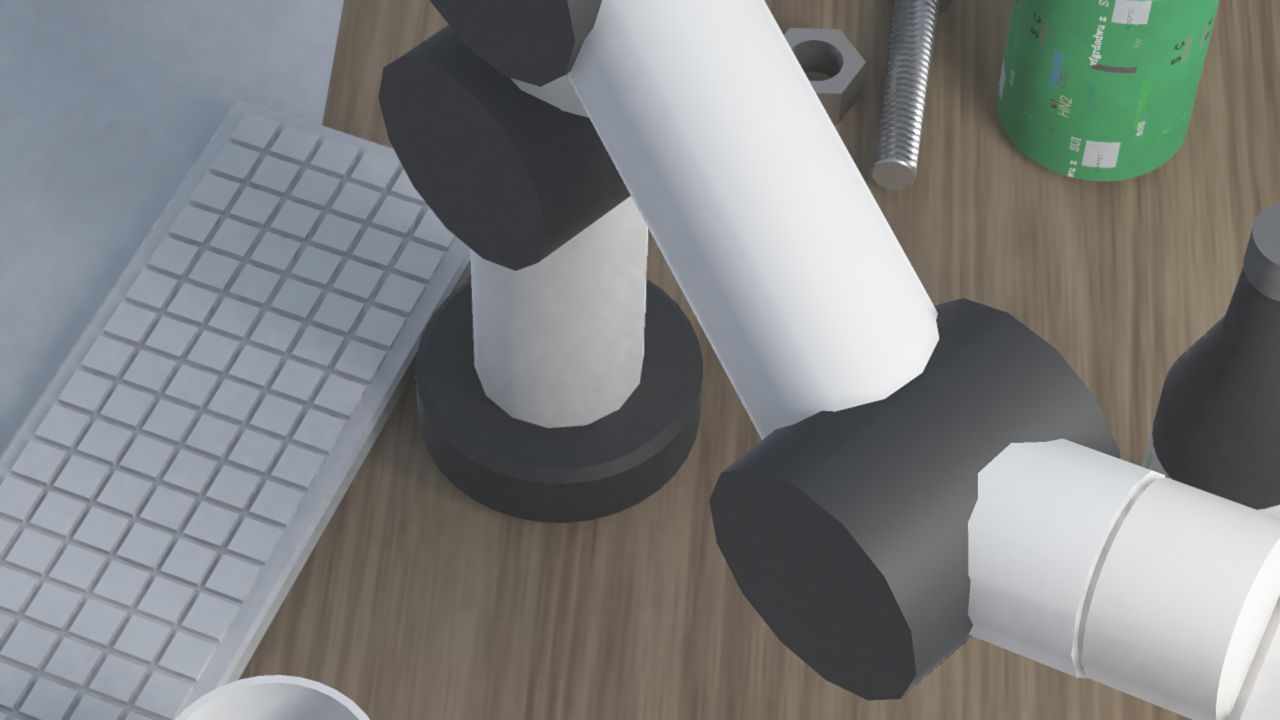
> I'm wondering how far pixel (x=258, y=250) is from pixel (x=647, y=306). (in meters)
Looks like 0.17 m.
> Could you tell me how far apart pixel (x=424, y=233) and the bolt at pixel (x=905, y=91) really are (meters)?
I get 0.22 m.
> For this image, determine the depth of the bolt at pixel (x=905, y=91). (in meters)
Depth: 1.31 m.
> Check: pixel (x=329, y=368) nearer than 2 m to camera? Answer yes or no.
Yes
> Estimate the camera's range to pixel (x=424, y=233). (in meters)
1.27 m, roughly.
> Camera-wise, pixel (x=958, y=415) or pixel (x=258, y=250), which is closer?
Pixel (x=958, y=415), I think.
